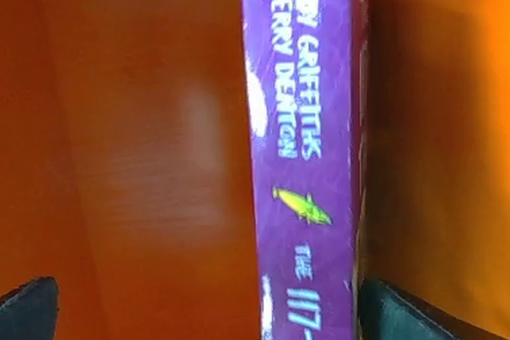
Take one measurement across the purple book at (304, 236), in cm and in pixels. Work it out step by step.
Real size ≈ 2.4 cm
Edges: (257, 239), (357, 233)
Size in the image = √((357 - 257)² + (239 - 233)²) = 100 px
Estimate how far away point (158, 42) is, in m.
0.31
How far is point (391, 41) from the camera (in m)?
0.17
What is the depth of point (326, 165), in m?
0.12
